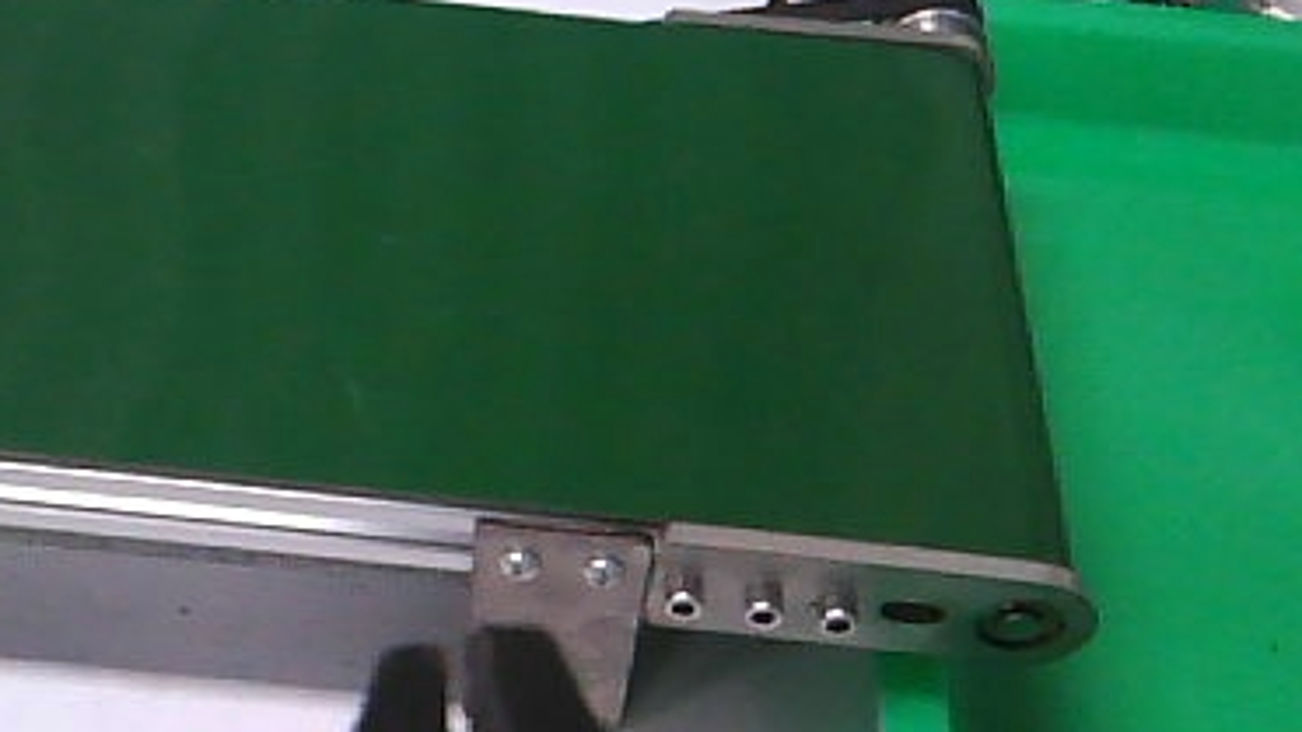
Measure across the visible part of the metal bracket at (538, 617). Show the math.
True size: about 3.1 cm
Endpoints: (474, 610), (634, 629)
Size in the image = sqrt((634 - 474)^2 + (629 - 610)^2) = 161 px
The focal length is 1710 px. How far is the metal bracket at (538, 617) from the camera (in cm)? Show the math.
Depth = focal length * true size / size in the image = 1710 * 3.1 / 161 = 32.9 cm
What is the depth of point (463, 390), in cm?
32.8
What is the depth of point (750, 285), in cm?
34.6
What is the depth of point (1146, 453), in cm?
39.7
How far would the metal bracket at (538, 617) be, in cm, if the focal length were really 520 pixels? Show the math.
Depth = focal length * true size / size in the image = 520 * 3.1 / 161 = 10.0 cm
